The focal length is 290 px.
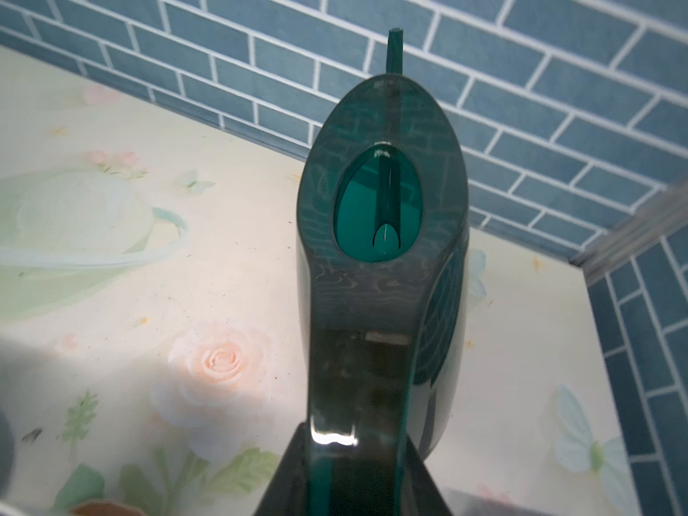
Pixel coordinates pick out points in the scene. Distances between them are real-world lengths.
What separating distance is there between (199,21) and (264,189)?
8.69 inches

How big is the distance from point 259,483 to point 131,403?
0.422 feet

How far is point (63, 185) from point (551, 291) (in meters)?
0.66

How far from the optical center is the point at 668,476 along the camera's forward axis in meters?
0.30

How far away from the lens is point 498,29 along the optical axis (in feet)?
1.02

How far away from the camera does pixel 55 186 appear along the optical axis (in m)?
0.36

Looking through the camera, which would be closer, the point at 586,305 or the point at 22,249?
the point at 22,249

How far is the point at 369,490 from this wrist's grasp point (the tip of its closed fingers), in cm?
3.7

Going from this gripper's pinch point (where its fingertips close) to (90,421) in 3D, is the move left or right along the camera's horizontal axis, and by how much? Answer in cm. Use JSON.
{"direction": "left", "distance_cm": 21.1}

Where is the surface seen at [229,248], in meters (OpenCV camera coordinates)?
(-0.140, -0.010, 0.354)

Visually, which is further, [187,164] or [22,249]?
[187,164]

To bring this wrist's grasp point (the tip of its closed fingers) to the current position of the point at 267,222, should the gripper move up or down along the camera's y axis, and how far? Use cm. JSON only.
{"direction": "up", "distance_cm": 9.7}

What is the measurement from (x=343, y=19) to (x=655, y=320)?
0.52 metres

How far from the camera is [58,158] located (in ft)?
1.26

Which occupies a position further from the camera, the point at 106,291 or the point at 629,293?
the point at 629,293

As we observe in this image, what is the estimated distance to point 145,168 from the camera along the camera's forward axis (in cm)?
40.1

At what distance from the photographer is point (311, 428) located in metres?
0.06

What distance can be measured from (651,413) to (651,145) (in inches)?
11.61

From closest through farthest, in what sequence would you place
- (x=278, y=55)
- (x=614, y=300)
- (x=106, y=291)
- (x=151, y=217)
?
(x=106, y=291) → (x=151, y=217) → (x=278, y=55) → (x=614, y=300)

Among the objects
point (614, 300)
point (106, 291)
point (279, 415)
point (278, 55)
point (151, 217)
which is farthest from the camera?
point (614, 300)

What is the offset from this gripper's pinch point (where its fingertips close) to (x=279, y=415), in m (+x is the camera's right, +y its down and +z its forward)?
(-0.060, 0.082, 0.170)

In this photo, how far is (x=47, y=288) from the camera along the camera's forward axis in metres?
0.29

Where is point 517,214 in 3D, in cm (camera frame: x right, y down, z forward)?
(27.2, -6.3, 45.8)

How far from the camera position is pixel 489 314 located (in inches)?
14.65

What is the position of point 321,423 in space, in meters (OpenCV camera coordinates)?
(-0.005, 0.033, 0.061)

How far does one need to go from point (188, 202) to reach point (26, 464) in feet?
0.90

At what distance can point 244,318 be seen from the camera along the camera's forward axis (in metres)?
0.31
